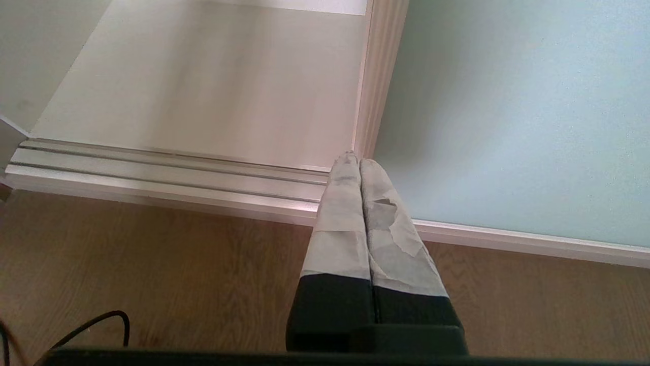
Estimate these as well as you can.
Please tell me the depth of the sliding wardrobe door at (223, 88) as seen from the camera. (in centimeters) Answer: Approx. 77.9cm
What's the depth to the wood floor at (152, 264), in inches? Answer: Approx. 26.9in
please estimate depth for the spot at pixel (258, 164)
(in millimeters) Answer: Approx. 704mm
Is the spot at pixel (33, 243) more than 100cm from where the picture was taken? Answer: Nope
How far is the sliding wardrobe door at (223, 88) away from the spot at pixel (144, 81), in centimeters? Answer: Approx. 19.7cm
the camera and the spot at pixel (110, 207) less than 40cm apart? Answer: Nope
